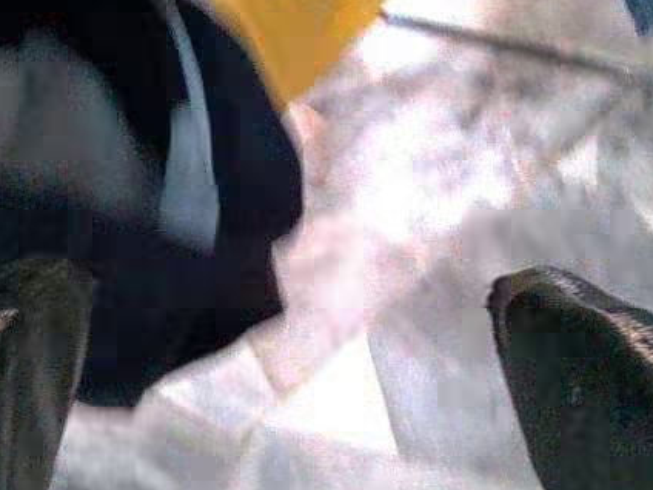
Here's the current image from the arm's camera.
Question: Is the spot at (265, 444) farther from the camera than the spot at (612, 151), or is it the other way around? Format: JSON
Answer: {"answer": "spot at (612, 151)"}

Question: Can you tell how far the spot at (17, 316) is from the camera? (Unit: m) Format: JSON
Answer: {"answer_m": 0.069}

Question: distance from the spot at (612, 151) to the spot at (57, 271)? (Unit: m) Format: JSON
Answer: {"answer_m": 1.067}

Question: Could you estimate how far the spot at (575, 481) is from the camera? (Unit: m) Format: JSON
Answer: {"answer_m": 0.079}

